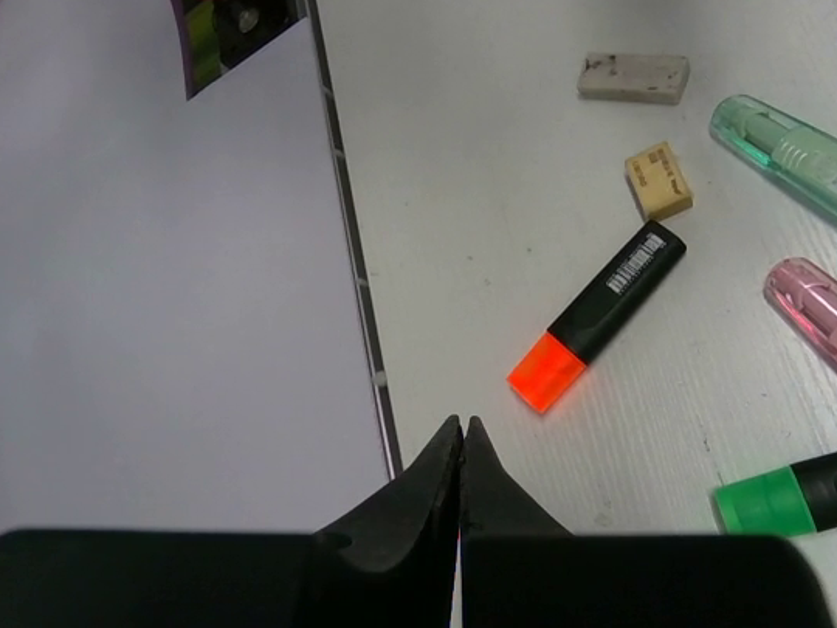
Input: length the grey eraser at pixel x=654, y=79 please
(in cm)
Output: 5.6 cm
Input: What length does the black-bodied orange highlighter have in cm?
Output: 10.3 cm
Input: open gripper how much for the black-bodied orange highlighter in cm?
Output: 2.5 cm
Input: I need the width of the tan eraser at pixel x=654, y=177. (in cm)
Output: 2.3 cm
